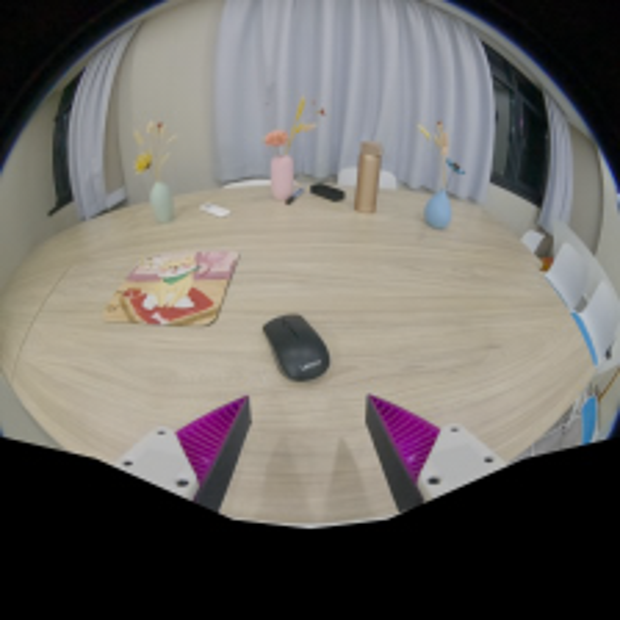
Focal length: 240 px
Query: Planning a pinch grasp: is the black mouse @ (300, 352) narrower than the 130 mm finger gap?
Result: Yep.
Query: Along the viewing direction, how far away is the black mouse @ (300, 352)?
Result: About 27.2 cm.
